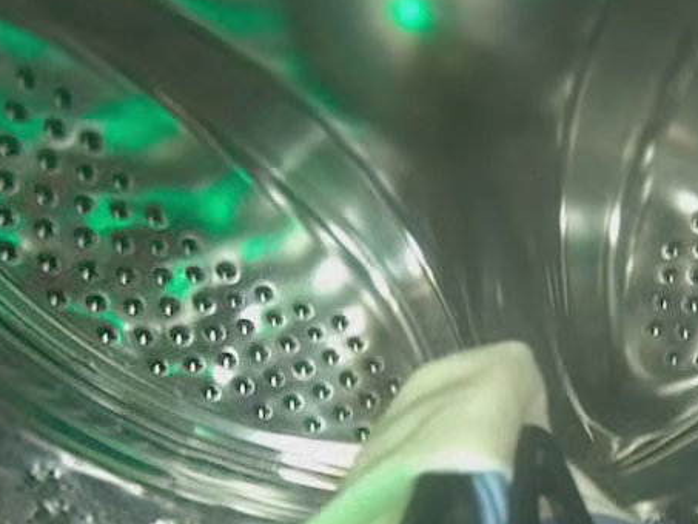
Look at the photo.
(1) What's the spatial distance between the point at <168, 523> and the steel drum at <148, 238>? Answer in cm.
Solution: 13 centimetres
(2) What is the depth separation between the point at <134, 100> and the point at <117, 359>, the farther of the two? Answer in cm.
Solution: 6 centimetres
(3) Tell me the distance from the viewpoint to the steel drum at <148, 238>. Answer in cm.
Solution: 36 centimetres
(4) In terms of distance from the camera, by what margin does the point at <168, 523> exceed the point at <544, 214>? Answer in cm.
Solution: 6 centimetres
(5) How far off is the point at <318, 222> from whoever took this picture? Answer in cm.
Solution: 34 centimetres
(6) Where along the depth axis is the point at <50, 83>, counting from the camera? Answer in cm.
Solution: 34 centimetres
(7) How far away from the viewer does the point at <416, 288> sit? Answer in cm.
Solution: 34 centimetres
